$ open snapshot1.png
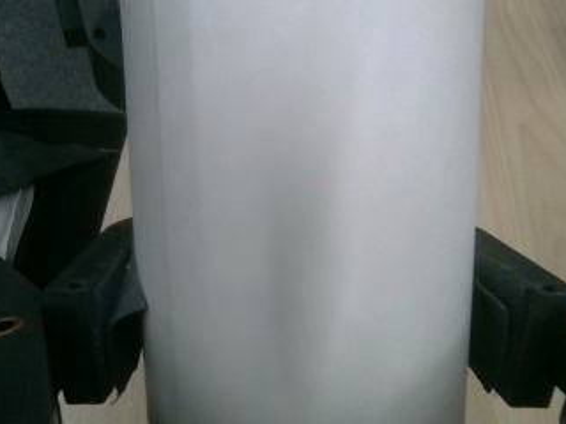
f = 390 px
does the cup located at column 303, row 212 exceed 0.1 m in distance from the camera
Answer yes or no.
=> no
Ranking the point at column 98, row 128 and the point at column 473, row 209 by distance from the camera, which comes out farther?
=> point at column 98, row 128
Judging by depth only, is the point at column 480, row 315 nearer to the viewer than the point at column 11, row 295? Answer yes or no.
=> yes
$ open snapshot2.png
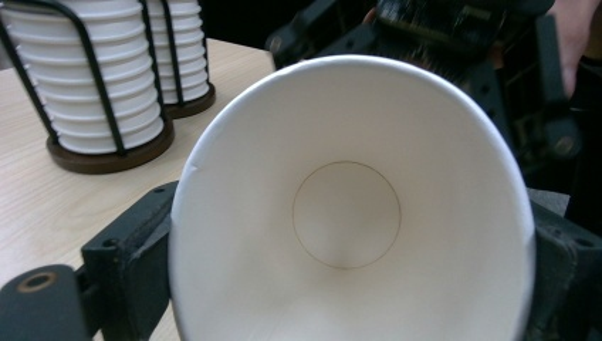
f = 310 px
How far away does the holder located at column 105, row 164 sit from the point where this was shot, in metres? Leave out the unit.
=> 0.252
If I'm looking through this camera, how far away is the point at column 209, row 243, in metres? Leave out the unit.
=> 0.080
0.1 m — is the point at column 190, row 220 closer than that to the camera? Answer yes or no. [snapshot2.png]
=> yes
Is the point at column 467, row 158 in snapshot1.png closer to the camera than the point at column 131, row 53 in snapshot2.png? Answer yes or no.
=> yes
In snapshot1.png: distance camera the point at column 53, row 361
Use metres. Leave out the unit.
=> 0.060
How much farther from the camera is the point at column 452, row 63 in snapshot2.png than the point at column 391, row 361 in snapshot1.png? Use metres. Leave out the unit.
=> 0.065
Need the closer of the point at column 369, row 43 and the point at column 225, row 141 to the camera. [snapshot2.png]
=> point at column 225, row 141
